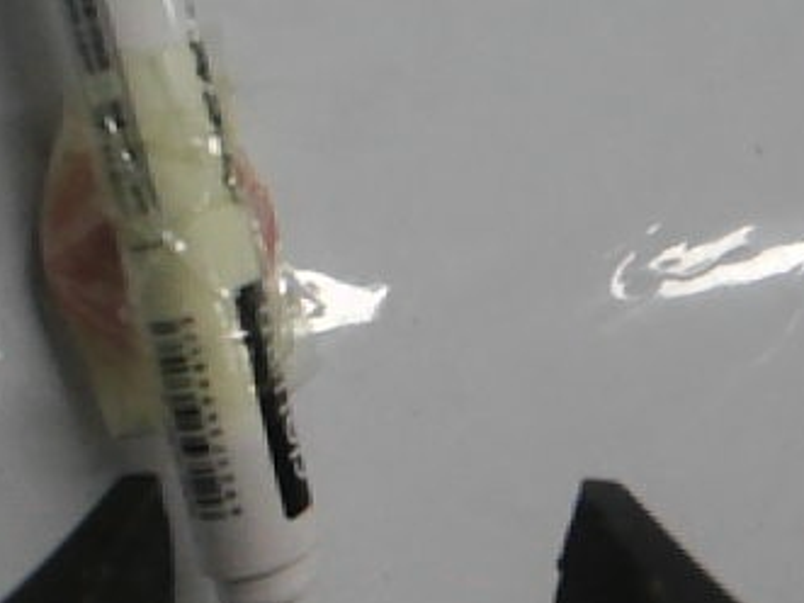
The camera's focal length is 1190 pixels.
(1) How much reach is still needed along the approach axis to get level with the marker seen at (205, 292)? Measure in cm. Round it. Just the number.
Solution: 3
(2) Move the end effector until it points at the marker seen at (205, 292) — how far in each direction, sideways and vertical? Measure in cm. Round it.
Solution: left: 2 / up: 1
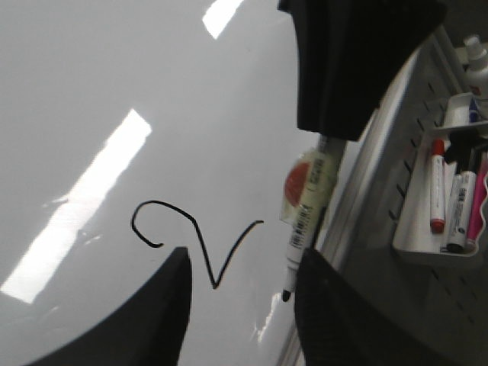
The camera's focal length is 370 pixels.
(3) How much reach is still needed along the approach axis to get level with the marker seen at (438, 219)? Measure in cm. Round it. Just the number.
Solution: 28
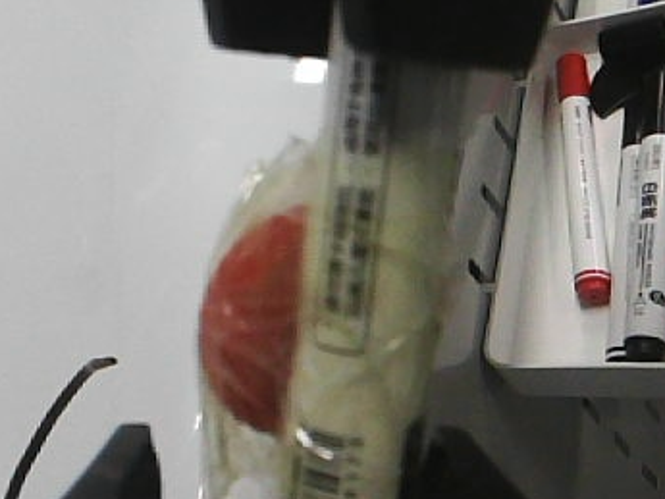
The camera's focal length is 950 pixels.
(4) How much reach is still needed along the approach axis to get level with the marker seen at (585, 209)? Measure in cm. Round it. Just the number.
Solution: 30
